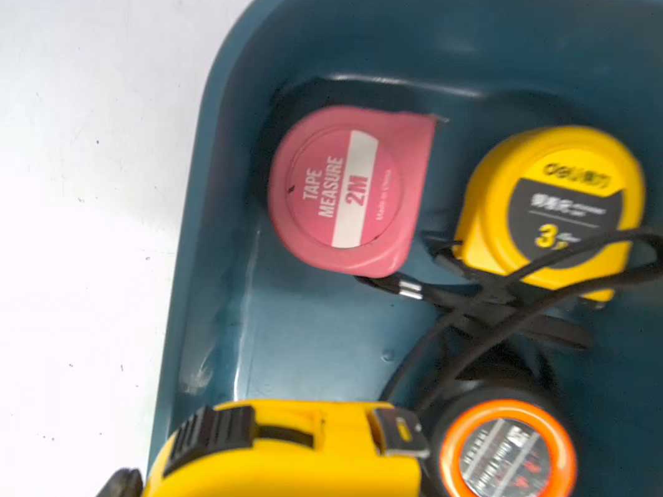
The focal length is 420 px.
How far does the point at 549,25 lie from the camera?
5.32 inches

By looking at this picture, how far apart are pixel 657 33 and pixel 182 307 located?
146mm

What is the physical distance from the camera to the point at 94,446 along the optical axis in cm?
17.9

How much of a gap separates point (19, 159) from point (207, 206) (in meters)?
0.109

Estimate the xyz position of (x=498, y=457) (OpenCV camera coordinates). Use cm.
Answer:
(5.5, 6.8, 16.1)

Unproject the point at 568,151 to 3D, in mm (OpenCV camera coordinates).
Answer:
(76, -30, 157)

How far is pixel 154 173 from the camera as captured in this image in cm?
16.5

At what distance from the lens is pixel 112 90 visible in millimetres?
158

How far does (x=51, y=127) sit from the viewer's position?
156 mm

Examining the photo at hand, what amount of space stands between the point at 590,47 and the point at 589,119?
0.134ft

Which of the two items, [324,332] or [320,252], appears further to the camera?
[324,332]

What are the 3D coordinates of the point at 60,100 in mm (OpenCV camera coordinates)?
(-112, -58, 155)

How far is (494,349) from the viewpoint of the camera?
7.17 inches

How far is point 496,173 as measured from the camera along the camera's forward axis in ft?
0.523

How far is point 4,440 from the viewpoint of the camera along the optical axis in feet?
0.565

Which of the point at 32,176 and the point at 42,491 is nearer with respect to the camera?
the point at 32,176

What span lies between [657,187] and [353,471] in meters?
0.147

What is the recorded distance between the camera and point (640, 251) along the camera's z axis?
16.9 centimetres

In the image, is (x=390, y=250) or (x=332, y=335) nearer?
(x=390, y=250)

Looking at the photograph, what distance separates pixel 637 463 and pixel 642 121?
10.6cm

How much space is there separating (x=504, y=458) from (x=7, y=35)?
242 mm
